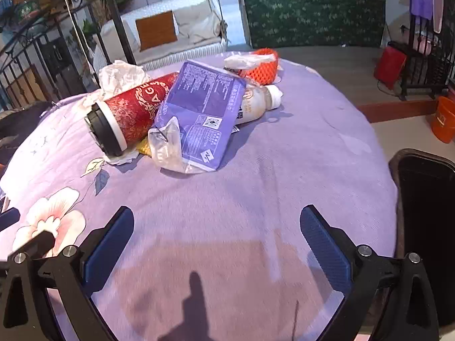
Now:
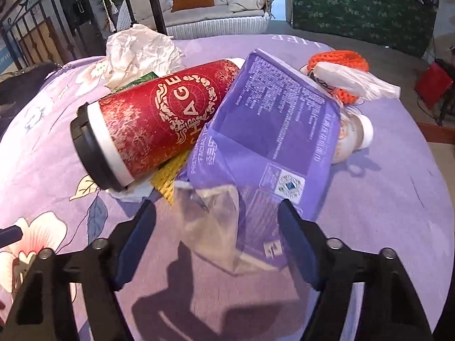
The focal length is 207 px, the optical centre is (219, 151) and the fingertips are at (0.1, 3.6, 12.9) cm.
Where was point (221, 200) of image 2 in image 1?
[171, 128]
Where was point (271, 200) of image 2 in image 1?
[200, 129]
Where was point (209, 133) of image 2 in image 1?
[164, 103]
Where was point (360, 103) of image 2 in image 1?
[278, 82]
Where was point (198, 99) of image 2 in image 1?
[159, 92]
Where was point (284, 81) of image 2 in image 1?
[205, 74]
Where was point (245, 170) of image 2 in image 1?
[185, 117]
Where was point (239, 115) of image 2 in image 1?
[180, 94]
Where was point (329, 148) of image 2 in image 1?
[237, 102]
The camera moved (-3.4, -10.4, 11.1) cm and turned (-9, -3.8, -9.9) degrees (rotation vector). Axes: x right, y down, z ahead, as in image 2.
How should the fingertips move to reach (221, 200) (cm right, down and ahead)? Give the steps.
Match in image 1: (171, 128)
Lens distortion: small
With the camera's turn undone = (171, 128) rotated by (9, 3.8, 9.9) degrees = (191, 88)
Disparity in y = 88 - 200 = -112 px
Pixels from centre = 88 - 151 = -63 px
Depth = (focal length · move down - pixels from centre · move ahead) / disparity = (207 · (-10.4) - (-63) · 11.1) / (-112) = (-2152.8 - (-699.3)) / (-112) = -1453.5 / (-112) = 13.0 cm
Right of the camera ≈ 0.2 cm
Down from the camera ≈ 3.2 cm
Offset = (right, down, depth) - fingertips = (0.2, 3.2, 13.0) - (0.1, 3.6, 12.9) = (0.1, -0.4, 0.1) cm
Between the fingers? yes
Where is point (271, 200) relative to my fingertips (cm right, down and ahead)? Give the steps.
Match in image 1: (200, 129)
Lens distortion: small
With the camera's turn undone = (200, 129) rotated by (9, 3.8, 9.9) degrees = (220, 94)
Disparity in y = 94 - 200 = -106 px
Pixels from centre = 94 - 151 = -57 px
Depth = (focal length · move down - pixels from centre · move ahead) / disparity = (207 · (-10.4) - (-57) · 11.1) / (-106) = (-2152.8 - (-632.7)) / (-106) = -1520.1 / (-106) = 14.3 cm
Right of the camera ≈ 3.7 cm
Down from the camera ≈ 3.6 cm
Offset = (right, down, depth) - fingertips = (3.7, 3.6, 14.3) - (0.1, 3.6, 12.9) = (3.6, 0.0, 1.4) cm
Between the fingers? maybe
